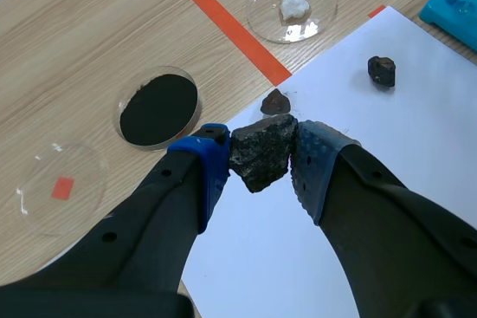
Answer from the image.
Planning a pinch grasp: is the dark mineral at x=261, y=149 narrower than the 0.05 m finger gap? Return a boolean. true
